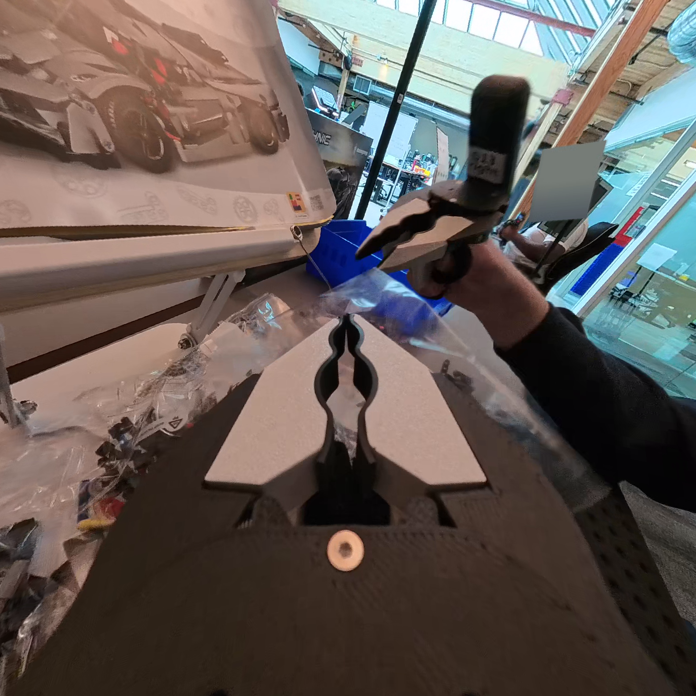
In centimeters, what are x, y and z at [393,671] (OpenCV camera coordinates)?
(0.6, 4.2, 3.8)

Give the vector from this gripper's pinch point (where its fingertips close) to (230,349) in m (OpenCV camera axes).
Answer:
(-0.129, 0.017, 0.168)

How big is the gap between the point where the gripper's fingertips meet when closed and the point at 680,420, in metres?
0.414

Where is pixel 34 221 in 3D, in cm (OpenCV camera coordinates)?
(-11.6, -4.7, 10.8)

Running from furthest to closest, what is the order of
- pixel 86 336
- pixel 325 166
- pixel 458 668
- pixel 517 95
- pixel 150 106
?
pixel 325 166 > pixel 86 336 > pixel 517 95 > pixel 150 106 > pixel 458 668

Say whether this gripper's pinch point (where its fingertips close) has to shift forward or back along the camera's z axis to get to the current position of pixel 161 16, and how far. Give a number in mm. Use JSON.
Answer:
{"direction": "forward", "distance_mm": 21}

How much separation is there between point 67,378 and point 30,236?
0.691 feet

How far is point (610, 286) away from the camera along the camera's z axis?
11.293ft

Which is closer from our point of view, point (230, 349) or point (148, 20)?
point (148, 20)

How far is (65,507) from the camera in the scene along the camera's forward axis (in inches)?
7.48

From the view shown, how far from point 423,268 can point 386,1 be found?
7.463 m

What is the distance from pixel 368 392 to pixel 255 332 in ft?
0.978

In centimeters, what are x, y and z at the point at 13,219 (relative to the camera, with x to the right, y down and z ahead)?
(-11.9, -4.6, 10.4)

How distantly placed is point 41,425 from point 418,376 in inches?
11.29

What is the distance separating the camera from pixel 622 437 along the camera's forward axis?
0.326 m

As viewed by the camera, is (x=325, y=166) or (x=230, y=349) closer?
(x=230, y=349)

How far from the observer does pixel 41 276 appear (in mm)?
111

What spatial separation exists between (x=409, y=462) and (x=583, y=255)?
2.334m

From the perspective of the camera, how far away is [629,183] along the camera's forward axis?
421.6cm

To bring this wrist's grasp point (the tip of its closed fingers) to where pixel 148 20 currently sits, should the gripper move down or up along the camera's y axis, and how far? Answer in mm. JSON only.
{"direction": "up", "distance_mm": 170}

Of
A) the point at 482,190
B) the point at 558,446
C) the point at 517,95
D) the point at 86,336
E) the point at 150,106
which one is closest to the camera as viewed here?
the point at 150,106

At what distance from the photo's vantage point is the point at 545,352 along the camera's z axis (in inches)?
12.96

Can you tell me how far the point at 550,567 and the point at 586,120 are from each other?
4448 mm

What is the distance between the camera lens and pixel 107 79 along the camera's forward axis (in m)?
0.140

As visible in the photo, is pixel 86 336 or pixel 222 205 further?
pixel 86 336

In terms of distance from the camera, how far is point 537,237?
1.807 meters

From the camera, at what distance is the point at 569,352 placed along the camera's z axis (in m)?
0.323
